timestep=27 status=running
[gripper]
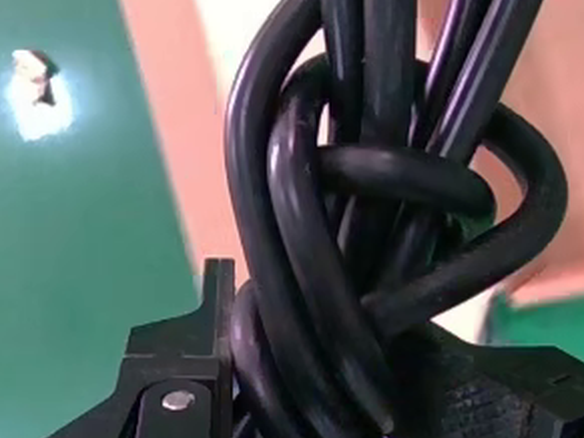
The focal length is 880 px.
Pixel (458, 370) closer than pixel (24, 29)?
Yes.
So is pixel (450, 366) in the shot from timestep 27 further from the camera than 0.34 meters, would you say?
No.
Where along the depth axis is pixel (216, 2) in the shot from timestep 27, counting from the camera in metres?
0.518 meters.
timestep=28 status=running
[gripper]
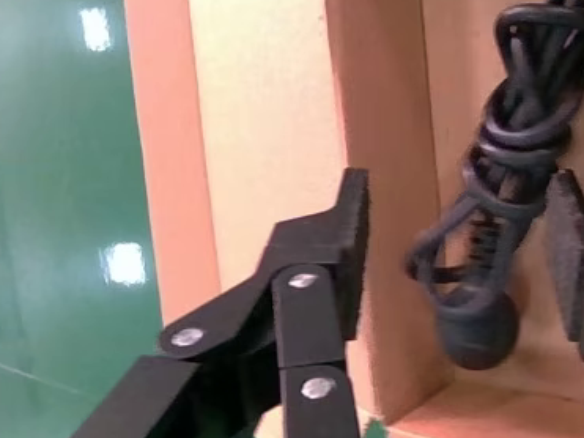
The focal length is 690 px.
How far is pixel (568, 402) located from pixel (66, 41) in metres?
0.402 meters.
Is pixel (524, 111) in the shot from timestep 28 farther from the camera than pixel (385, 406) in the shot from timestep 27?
Yes.
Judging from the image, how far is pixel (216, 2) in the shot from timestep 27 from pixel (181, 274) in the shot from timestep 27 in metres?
0.174 meters.
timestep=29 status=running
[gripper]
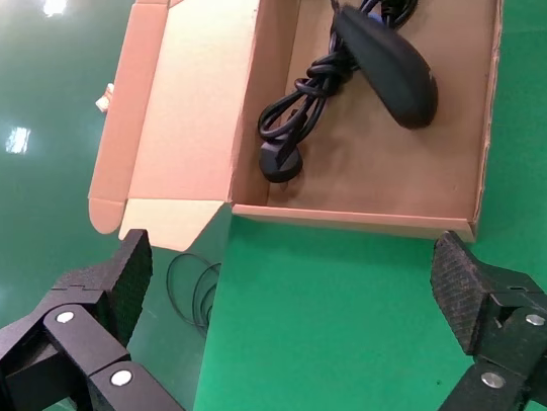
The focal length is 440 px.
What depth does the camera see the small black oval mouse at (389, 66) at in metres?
0.320 meters.
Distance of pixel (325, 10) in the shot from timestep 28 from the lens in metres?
0.273 meters.
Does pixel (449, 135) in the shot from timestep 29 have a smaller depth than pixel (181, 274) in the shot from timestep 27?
Yes.
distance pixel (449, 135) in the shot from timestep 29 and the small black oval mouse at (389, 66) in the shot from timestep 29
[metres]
0.070 meters.
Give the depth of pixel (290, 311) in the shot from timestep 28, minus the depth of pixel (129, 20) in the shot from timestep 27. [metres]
-0.431 meters.
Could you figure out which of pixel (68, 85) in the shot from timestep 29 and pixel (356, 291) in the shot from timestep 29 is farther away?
Pixel (68, 85) in the shot from timestep 29.
